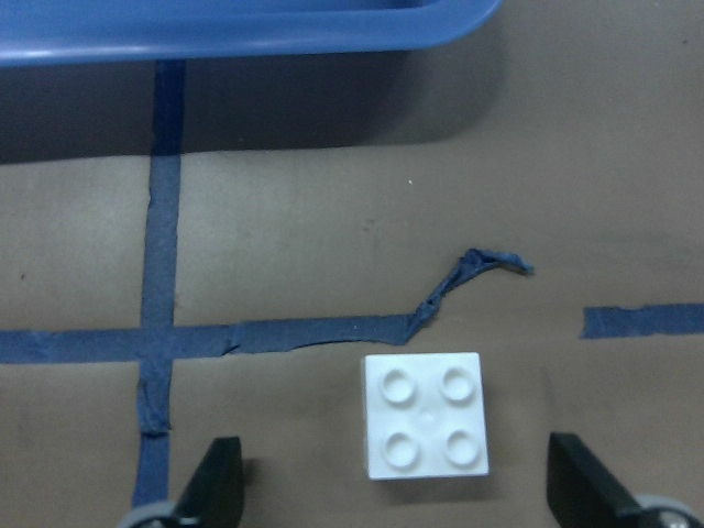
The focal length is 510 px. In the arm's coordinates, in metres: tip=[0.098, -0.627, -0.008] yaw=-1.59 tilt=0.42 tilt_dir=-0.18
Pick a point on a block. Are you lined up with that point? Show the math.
Block: at (424, 400)
Spot straight below the gripper: (391, 448)
Offset right in the picture ≈ 0.007 m
Offset up in the picture ≈ 0.013 m
Picture right, in the arm's axes = (cos(yaw), sin(yaw)) = (cos(-1.59), sin(-1.59)) = (-0.019, -1.000)
Picture up, in the arm's axes = (-sin(yaw), cos(yaw)) = (1.000, -0.019)
Move = offset right · picture right + offset up · picture up = 0.007 · (-0.019, -1.000) + 0.013 · (1.000, -0.019) = (0.013, -0.007) m
Goal = tip + move = (0.098, -0.627) + (0.013, -0.007) = (0.111, -0.634) m
Distance to move = √(0.013² + (-0.007)²) = 0.015 m
Lined up (within 0.02 m)? 0.015 < 0.02, so yes
